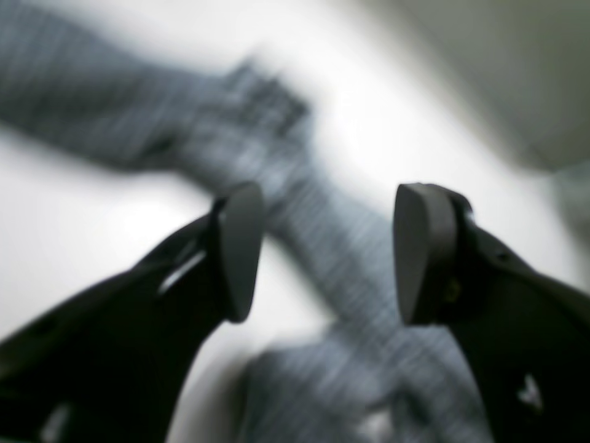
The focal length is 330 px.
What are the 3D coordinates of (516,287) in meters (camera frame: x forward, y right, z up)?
(0.065, 0.046, -0.014)

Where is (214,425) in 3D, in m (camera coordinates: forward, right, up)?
(0.164, -0.038, -0.098)

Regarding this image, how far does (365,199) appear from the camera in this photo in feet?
0.939

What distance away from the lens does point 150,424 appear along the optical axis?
7.0cm

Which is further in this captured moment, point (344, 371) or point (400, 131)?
point (400, 131)

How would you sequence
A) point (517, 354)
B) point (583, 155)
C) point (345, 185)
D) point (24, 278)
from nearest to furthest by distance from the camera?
point (517, 354)
point (24, 278)
point (345, 185)
point (583, 155)

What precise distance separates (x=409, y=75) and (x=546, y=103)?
25.3cm

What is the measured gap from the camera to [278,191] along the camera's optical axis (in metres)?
0.240

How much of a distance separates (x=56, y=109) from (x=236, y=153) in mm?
96

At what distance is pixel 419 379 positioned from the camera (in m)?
0.237

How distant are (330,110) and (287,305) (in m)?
0.187

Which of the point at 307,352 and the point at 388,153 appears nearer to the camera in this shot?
the point at 307,352

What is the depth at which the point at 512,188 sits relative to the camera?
0.499 m

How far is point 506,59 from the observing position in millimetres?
449

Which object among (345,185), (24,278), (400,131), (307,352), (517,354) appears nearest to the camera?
(517,354)

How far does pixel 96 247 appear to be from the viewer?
0.549ft

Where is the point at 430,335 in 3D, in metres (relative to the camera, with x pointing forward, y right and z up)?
(0.256, 0.109, -0.091)

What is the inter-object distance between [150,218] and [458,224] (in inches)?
6.20

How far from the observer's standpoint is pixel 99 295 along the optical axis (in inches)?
2.55

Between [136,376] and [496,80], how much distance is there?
1.910 ft

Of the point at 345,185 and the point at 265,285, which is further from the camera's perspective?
the point at 345,185

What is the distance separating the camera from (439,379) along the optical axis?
0.791ft

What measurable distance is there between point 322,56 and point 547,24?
322 millimetres
